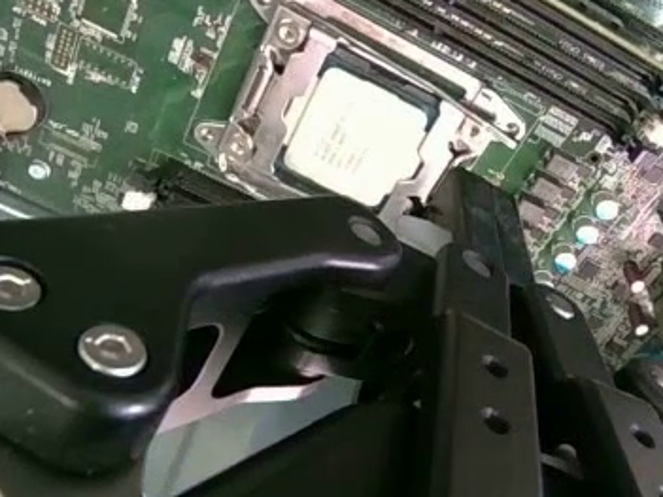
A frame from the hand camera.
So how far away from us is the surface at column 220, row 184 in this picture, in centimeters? About 28.8 centimeters
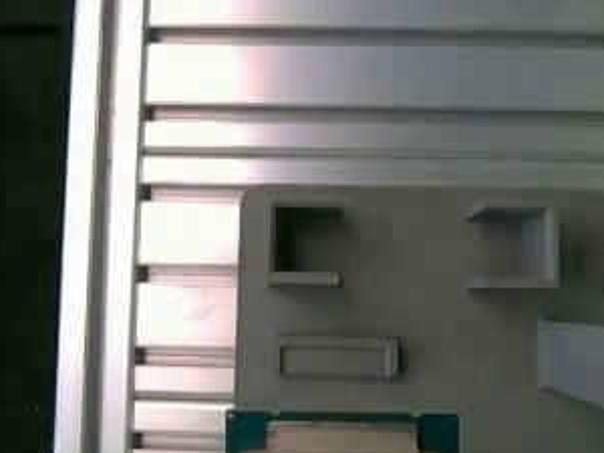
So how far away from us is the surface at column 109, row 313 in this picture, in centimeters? About 38.8 centimeters
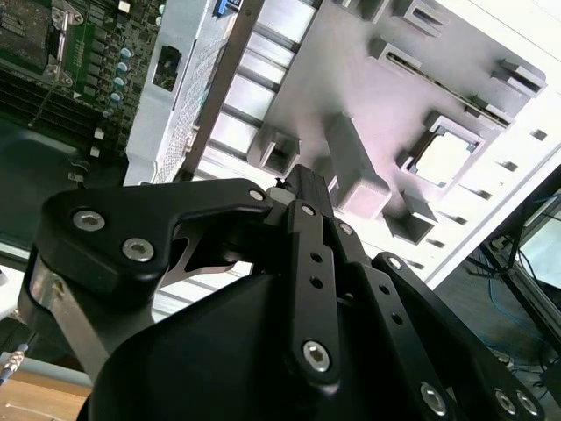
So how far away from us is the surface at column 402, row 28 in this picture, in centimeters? About 29.7 centimeters
